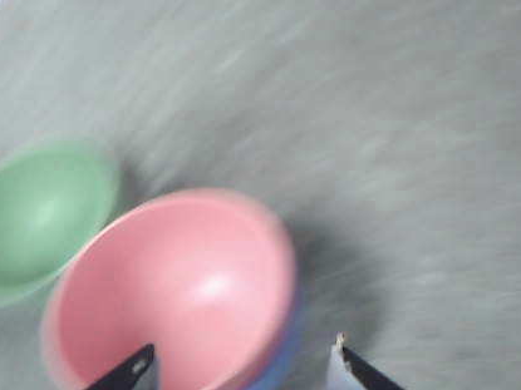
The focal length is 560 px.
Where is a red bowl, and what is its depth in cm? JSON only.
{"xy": [171, 301], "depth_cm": 39.6}
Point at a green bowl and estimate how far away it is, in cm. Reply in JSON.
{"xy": [33, 220], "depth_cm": 53.0}
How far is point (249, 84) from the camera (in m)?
0.532
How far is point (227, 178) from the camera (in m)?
0.482
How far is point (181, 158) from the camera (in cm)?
51.4
